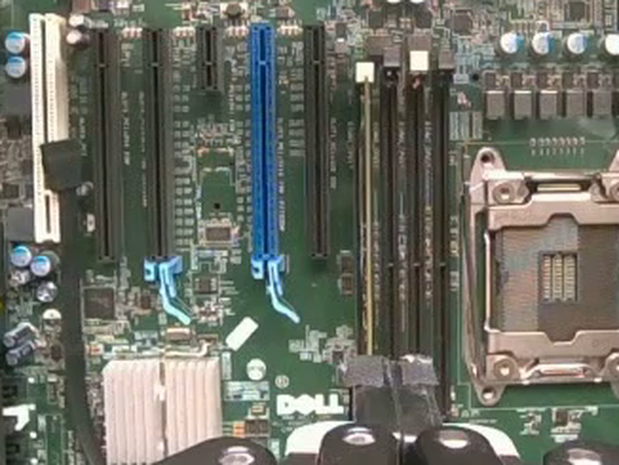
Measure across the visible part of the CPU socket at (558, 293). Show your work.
Physical span ≈ 8.5 cm
Edges: (557, 172), (559, 383)
Apparent span = √((559 - 557)² + (383 - 172)²) = 211 px
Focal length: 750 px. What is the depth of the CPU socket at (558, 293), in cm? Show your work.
Distance from the camera = focal length × physical span / apparent span = 750 × 8.5 / 211 = 30.2 cm
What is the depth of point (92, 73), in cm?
28.5
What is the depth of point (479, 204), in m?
0.299
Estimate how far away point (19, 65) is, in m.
0.286
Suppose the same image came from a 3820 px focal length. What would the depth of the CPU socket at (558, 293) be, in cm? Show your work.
Distance from the camera = focal length × physical span / apparent span = 3820 × 8.5 / 211 = 153.9 cm
